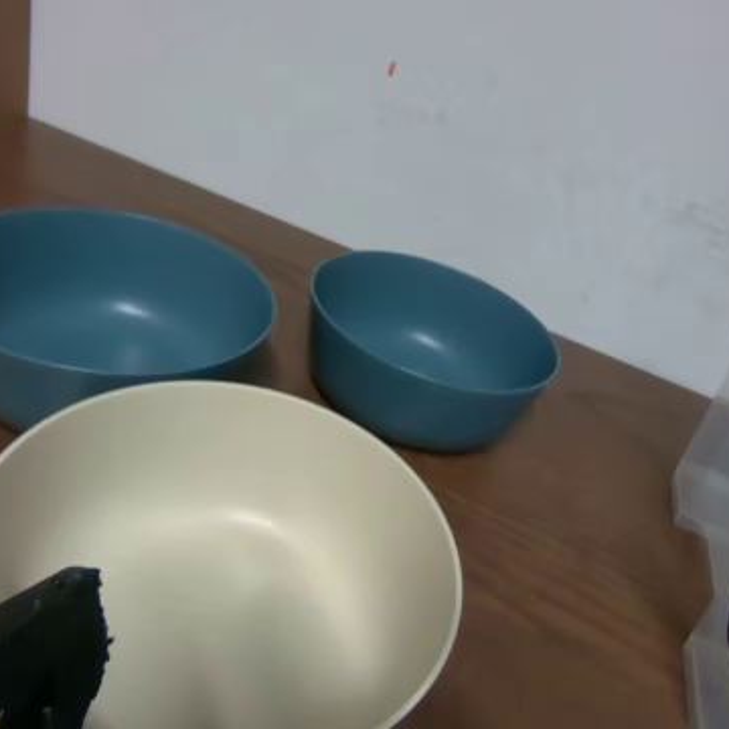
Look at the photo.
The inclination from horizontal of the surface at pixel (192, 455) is 66°.
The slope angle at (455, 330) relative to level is 71°.
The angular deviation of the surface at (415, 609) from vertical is 19°.
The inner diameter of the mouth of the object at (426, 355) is 0.154 metres.
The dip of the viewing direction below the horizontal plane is 32°.
